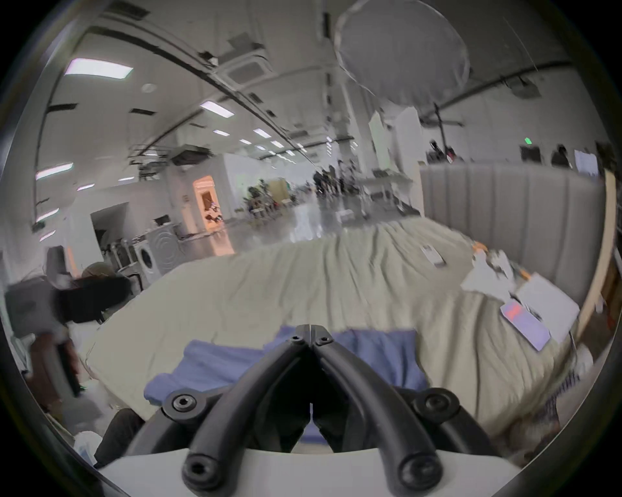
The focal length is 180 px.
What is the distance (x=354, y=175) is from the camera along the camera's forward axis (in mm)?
7343

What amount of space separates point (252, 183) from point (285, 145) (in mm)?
2218

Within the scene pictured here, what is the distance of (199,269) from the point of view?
107.9 cm

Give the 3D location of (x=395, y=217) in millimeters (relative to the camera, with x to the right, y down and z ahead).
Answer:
(1486, -542, 2998)

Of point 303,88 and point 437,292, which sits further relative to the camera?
point 303,88

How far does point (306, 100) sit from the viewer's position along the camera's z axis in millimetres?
6382

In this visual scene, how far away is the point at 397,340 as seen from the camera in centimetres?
32.5

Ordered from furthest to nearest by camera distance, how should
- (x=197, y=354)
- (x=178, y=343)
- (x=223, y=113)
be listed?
(x=223, y=113) → (x=178, y=343) → (x=197, y=354)

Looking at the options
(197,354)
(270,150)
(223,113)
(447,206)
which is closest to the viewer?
(197,354)

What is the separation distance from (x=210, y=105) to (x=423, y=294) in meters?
5.25

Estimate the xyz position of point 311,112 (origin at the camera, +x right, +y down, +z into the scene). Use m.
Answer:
(0.007, -5.975, 6.637)

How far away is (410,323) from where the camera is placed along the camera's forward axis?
375 mm

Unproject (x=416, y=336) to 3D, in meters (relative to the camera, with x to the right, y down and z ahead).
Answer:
(0.234, 0.196, 0.339)

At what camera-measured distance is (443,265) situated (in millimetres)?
546

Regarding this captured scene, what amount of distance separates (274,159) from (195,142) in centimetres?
356.0

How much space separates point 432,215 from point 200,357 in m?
1.30

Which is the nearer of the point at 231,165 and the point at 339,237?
the point at 339,237

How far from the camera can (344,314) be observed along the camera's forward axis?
47.3 cm

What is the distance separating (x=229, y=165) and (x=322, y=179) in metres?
3.97

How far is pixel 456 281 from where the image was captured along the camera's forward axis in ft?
1.48

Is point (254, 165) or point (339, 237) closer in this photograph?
point (339, 237)

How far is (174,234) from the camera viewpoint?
2.48 meters

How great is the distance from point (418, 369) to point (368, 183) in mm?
3501
